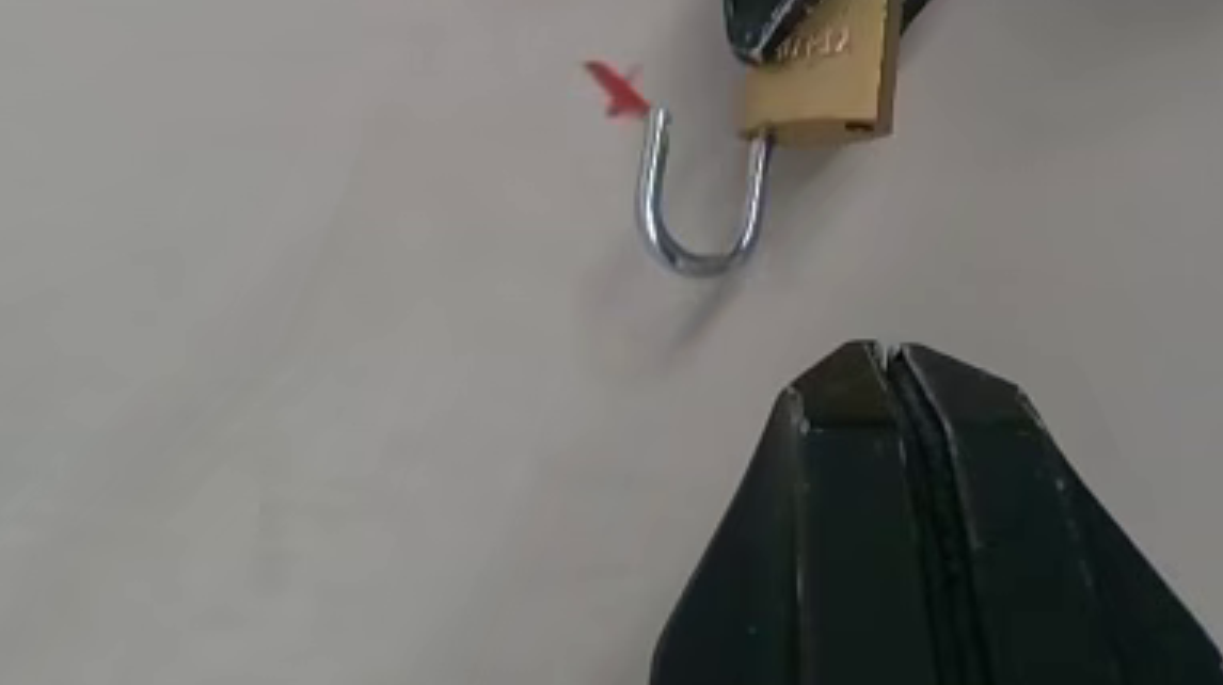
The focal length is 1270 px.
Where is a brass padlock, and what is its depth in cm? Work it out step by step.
Pixel: (824, 81)
Endpoints: (775, 52), (893, 64)
Size in the image = √((893 - 775)² + (64 - 52)²) = 119 px
Real size ≈ 1.7 cm
Distance from the camera = focal length · real size / size in the image = 1270 · 1.7 / 119 = 18.1 cm
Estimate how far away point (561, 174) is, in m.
0.20
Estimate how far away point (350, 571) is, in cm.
16.0
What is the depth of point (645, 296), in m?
0.18
